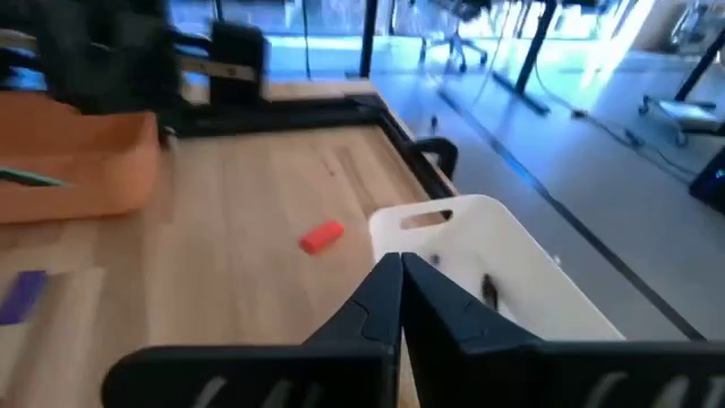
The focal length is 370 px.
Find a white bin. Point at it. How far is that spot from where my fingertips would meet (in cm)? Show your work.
Where the fingertips would meet: at (404, 267), depth ≈ 10.9 cm
White bin: at (482, 244), depth ≈ 37.8 cm
Ahead = object depth - fingertip depth = 37.8 - 10.9 = 26.9 cm
Right of the fingertips ≈ 10.6 cm
Down from the fingertips ≈ 2.2 cm
Distance = sqrt(ahead^2 + right^2 + down^2) = sqrt(26.9^2 + 10.6^2 + 2.2^2) = 29.0 cm
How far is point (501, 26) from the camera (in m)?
3.58
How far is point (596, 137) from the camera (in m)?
2.62
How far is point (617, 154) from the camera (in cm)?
245.8
